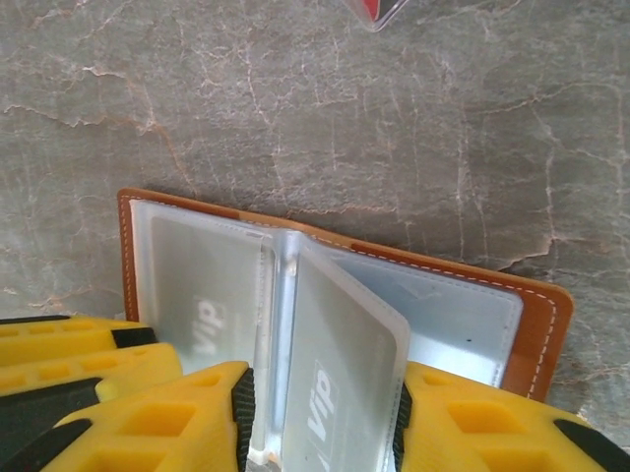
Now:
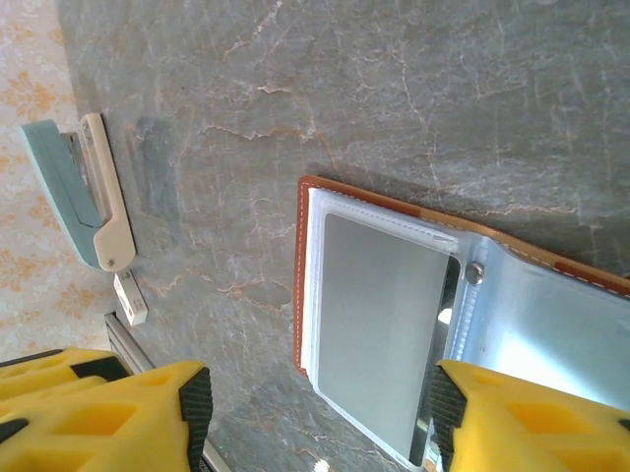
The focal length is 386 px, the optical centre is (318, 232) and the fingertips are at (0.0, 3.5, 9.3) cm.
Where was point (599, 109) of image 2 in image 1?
[411, 126]
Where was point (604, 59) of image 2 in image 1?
[413, 85]
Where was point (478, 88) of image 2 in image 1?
[318, 96]
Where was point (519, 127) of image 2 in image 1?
[351, 135]
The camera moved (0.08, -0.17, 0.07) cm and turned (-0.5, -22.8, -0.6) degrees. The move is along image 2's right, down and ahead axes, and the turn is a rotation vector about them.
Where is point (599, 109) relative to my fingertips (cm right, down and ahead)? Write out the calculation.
In image 1: (411, 126)
Lens distortion: small
Corrected for the turn = (411, 126) rotated by (0.5, 22.8, 0.6) degrees = (604, 102)
Disparity in y = 102 - 109 = -7 px, too small to triangulate
Depth by eye: about 8.7 cm
Right of the camera = (x - centre x) * depth / focal length = (599 - 318) * 8.7 / 386 = 6.3 cm
Down from the camera = (y - centre y) * depth / focal length = (109 - 232) * 8.7 / 386 = -2.8 cm
Offset = (right, down, depth) - fingertips = (6.3, -2.8, 8.7) - (0.0, 3.5, 9.3) = (6.3, -6.3, -0.6) cm
Between the fingers? no
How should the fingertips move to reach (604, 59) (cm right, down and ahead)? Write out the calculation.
In image 1: (413, 85)
Lens distortion: small
Corrected for the turn = (413, 85) rotated by (0.5, 22.8, 0.6) degrees = (608, 52)
Disparity in y = 52 - 59 = -7 px, too small to triangulate
Depth by eye: about 8.5 cm
Right of the camera: about 6.4 cm
Down from the camera: about -3.9 cm
Offset = (right, down, depth) - fingertips = (6.4, -3.9, 8.5) - (0.0, 3.5, 9.3) = (6.4, -7.4, -0.8) cm
Between the fingers? no
